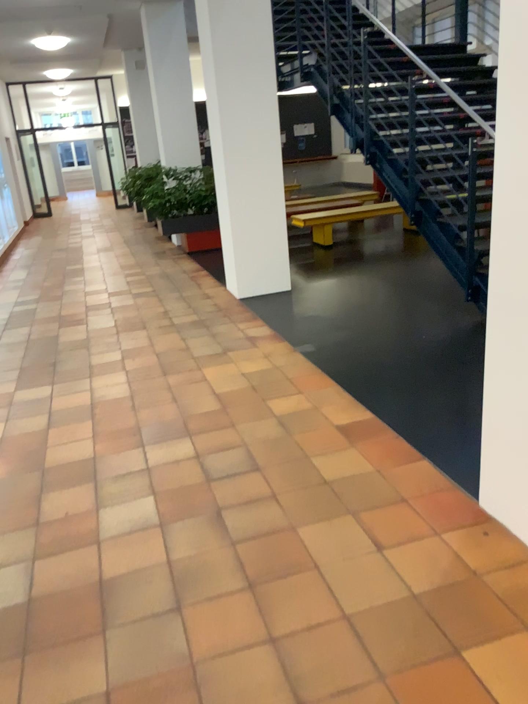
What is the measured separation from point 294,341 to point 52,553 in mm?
2598

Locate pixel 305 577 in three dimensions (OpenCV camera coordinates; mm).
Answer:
(151, 827, 2064)

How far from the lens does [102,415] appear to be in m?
3.56

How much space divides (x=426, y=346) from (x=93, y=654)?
3.00 metres

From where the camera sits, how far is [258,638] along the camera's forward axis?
183 cm

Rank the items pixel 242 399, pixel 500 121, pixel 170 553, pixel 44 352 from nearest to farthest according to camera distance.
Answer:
pixel 500 121
pixel 170 553
pixel 242 399
pixel 44 352

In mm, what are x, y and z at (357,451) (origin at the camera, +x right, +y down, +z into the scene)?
(467, 526, 2869)

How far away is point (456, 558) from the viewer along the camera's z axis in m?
2.11

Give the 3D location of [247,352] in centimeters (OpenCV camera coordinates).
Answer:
(-12, 6, 439)

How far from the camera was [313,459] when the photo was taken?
282 cm

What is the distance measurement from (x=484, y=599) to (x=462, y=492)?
63cm

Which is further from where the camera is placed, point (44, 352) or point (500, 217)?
point (44, 352)

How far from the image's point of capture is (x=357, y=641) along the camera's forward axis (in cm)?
179

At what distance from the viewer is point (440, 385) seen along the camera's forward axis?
3.51 m

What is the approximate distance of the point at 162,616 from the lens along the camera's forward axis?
195 cm

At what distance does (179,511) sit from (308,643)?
899 mm

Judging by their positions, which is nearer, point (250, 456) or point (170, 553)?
point (170, 553)

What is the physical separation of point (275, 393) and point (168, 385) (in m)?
0.78

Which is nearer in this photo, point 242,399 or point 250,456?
point 250,456

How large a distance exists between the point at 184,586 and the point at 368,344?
262 centimetres

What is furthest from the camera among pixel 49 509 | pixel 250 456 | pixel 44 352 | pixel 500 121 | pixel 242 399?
pixel 44 352

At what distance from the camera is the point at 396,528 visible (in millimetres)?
2295

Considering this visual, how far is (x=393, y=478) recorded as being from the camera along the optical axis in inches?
103
